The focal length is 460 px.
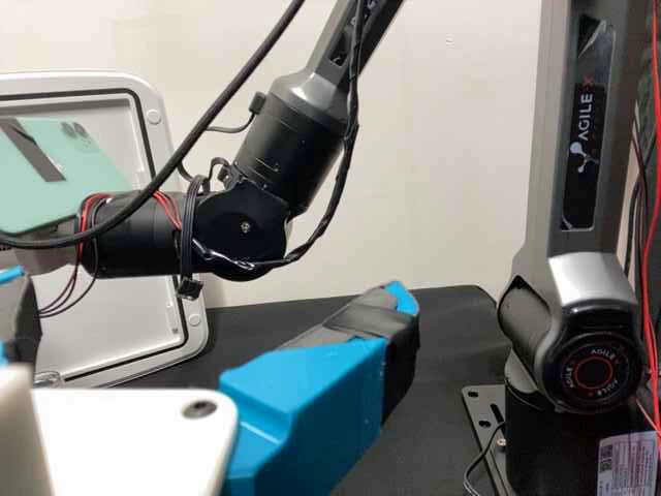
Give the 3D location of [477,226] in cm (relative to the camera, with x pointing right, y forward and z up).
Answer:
(24.0, 73.7, 3.5)

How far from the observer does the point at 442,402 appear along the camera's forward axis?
45.9 cm

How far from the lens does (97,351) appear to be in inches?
21.57

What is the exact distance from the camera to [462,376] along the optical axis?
499 mm

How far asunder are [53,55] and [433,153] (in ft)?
1.740

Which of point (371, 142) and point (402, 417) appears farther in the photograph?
point (371, 142)

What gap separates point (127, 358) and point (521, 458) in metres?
0.441

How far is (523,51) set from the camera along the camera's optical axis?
2.213 feet

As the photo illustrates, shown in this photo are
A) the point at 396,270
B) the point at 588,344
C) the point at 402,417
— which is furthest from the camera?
the point at 396,270

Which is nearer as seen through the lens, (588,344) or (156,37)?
(588,344)

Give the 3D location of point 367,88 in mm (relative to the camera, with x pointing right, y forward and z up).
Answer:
(58, 663, 230)

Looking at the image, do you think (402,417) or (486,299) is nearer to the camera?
(402,417)

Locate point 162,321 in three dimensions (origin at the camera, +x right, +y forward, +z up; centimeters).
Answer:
(-20.0, 56.6, -8.9)

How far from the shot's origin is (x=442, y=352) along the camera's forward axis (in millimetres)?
551

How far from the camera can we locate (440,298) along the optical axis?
70.4 cm

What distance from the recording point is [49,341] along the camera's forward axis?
0.527 m

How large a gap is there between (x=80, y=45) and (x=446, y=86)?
49.7 centimetres

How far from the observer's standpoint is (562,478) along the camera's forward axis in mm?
304

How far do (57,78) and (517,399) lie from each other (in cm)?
52.0

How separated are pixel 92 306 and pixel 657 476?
0.539 meters

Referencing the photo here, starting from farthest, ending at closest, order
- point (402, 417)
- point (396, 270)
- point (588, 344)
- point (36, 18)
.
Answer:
point (396, 270), point (36, 18), point (402, 417), point (588, 344)

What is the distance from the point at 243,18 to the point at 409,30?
0.228 metres

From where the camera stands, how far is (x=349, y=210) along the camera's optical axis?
71.3 cm
